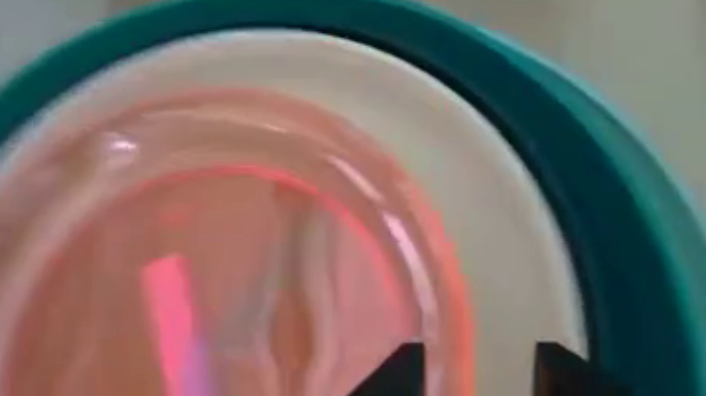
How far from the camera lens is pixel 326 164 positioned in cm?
17.7

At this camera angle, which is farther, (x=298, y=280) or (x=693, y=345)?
(x=298, y=280)

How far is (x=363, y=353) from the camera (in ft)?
0.52

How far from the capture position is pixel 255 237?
18.2cm

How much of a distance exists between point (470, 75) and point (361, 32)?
1.31 inches

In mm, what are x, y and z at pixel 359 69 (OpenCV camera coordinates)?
(2, -34, 175)

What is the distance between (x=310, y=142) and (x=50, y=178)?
79 millimetres

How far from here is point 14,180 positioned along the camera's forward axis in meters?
0.20

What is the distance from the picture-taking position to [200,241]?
0.19 meters

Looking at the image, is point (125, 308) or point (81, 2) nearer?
point (125, 308)

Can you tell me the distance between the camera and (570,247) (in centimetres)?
14.1

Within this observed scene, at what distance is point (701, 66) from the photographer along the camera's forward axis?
0.647 feet

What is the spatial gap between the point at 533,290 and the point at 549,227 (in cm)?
1.5

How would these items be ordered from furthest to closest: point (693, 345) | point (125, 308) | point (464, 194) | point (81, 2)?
point (81, 2) > point (125, 308) > point (464, 194) > point (693, 345)

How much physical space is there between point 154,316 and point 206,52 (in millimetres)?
76

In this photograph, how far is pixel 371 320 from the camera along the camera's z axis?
0.16 m

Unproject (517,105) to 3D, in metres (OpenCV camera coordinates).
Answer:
(0.043, -0.024, 0.164)

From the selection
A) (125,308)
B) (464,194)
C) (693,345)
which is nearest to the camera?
(693,345)

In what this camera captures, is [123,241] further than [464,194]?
Yes

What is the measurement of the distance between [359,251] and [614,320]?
0.218 ft

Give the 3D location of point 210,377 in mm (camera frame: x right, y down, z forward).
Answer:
(-38, 48, 171)

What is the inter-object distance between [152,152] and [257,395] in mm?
78

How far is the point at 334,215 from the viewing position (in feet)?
0.57
